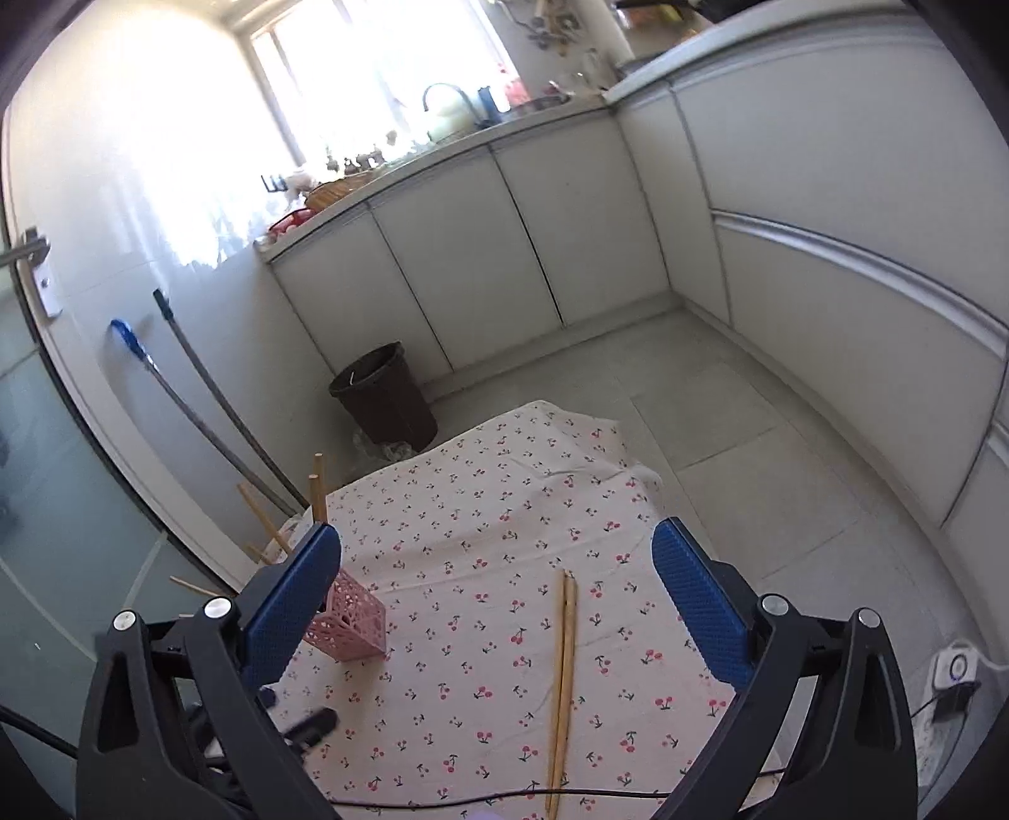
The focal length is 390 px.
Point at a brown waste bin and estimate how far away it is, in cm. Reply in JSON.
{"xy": [384, 394], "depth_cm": 105.8}
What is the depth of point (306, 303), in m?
1.165
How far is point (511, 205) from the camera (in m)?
1.039
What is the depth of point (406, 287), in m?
1.161
